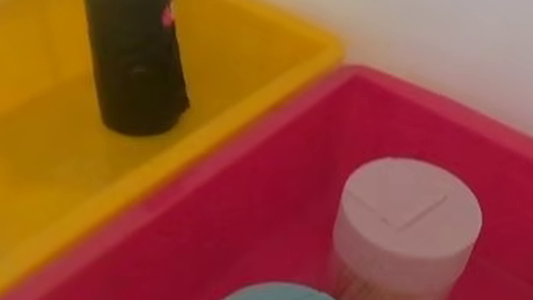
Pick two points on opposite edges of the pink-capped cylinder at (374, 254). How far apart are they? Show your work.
Physical size ≈ 4.5 cm
Edge pixels: (333, 234), (448, 291)
Apparent size = √((448 − 333)² + (291 − 234)²) = 128 px
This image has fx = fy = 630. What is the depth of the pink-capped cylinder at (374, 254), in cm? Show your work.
Depth = focal length × physical size / apparent size = 630 × 4.5 / 128 = 22.1 cm
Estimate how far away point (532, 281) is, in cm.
28.9
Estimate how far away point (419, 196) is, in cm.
22.0
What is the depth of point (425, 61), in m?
0.340
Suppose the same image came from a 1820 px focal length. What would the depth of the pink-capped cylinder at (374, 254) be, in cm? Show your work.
Depth = focal length × physical size / apparent size = 1820 × 4.5 / 128 = 64.0 cm
